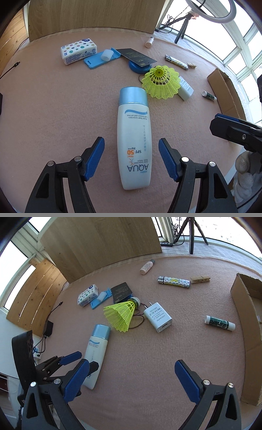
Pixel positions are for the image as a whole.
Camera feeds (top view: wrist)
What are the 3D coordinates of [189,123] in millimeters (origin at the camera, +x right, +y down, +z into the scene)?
(147, 32, 223)

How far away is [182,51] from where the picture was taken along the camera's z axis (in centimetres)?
39.1

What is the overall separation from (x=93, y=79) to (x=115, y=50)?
115 mm

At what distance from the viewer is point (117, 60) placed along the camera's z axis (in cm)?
24.2

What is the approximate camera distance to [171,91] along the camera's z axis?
189mm

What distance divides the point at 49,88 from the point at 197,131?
0.381 meters

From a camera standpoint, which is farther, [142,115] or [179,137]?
[179,137]

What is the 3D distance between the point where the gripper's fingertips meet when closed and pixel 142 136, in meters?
0.017

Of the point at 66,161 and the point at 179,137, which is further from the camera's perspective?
the point at 179,137

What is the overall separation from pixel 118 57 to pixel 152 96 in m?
0.142

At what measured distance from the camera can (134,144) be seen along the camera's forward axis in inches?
5.12

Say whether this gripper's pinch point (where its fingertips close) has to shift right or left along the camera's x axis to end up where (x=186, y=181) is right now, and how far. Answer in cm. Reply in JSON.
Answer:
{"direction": "right", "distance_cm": 3.8}

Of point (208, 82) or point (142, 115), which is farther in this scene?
point (208, 82)

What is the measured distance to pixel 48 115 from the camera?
15.2 cm

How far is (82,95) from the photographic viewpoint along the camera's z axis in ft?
0.607

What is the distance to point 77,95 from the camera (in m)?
0.183

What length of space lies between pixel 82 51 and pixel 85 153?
0.736 ft

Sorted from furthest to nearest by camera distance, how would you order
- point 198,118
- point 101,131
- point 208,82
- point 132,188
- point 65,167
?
point 208,82, point 198,118, point 101,131, point 132,188, point 65,167

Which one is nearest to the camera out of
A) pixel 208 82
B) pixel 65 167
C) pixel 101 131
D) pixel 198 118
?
pixel 65 167

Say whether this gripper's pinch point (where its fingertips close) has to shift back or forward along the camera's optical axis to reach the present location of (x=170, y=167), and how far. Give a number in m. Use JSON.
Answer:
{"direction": "back", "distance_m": 0.054}

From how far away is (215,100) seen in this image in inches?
11.54

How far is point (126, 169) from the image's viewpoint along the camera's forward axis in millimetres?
119

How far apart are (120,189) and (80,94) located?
0.640 ft

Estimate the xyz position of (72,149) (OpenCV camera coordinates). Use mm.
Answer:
(-101, 66, 144)

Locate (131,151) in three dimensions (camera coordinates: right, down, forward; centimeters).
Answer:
(0.0, 5.4, 12.6)

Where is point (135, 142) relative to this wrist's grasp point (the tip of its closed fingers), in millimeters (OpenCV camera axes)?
(6, 7, 1)

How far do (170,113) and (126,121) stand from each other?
0.414 ft
